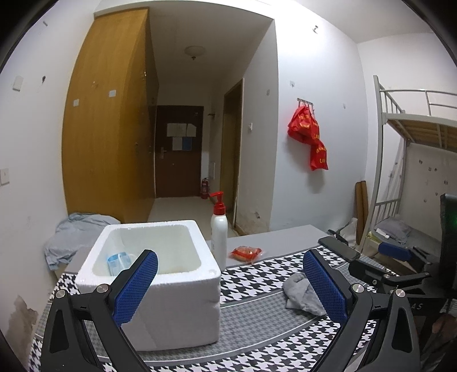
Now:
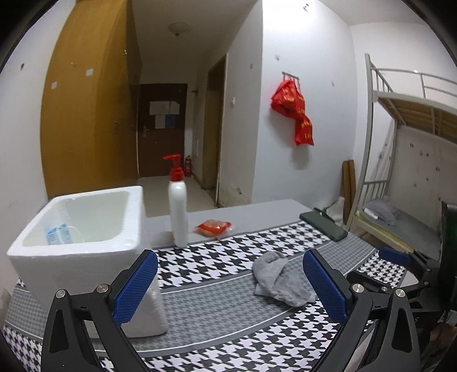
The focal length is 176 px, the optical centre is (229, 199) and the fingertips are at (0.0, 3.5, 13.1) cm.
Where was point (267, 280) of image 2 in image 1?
[296, 296]
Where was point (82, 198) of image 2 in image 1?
[138, 229]
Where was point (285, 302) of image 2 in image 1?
[311, 312]
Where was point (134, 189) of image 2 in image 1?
[190, 223]
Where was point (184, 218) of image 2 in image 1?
[225, 246]
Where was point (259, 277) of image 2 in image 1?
[290, 294]
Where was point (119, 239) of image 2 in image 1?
[203, 270]
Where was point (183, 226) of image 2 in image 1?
[224, 253]
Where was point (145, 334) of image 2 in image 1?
[200, 343]
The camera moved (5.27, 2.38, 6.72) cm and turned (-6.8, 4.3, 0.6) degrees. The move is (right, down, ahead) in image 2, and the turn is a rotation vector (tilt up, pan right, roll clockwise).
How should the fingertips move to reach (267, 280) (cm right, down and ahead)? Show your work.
In image 1: (296, 296)
Lens distortion: too large to triangulate
Estimated depth ≈ 26.4 cm
Right of the camera ≈ 6.1 cm
Down from the camera ≈ 13.5 cm
Offset = (right, down, depth) - fingertips = (6.1, 13.5, 26.4) - (0.0, 3.5, 13.1) = (6.1, 10.0, 13.3) cm
Between the fingers? no
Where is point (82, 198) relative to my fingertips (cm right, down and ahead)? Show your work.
In image 1: (138, 229)
Lens distortion: too large to triangulate
Estimated depth ≈ 21.1 cm
Right of the camera ≈ -24.0 cm
Down from the camera ≈ -0.1 cm
Offset = (right, down, depth) - fingertips = (-24.0, -0.1, 21.1) - (0.0, 3.5, 13.1) = (-24.0, -3.6, 8.0) cm
Between the fingers? no
